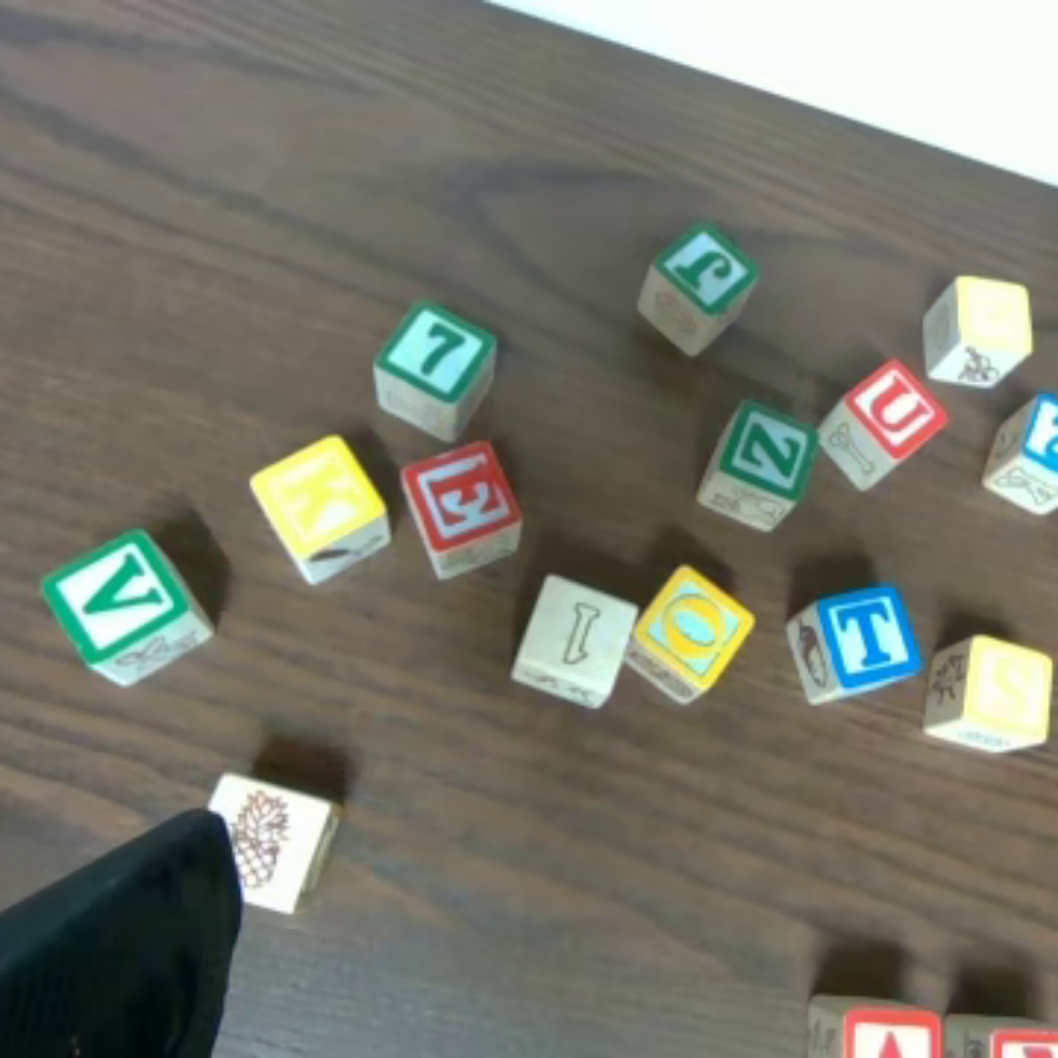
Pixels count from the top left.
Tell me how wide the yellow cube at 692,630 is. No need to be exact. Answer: 3 centimetres
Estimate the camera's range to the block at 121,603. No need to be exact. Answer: 26 centimetres
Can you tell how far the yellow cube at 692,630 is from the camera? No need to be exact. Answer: 30 centimetres
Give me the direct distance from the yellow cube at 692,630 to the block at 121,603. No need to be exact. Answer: 16 centimetres
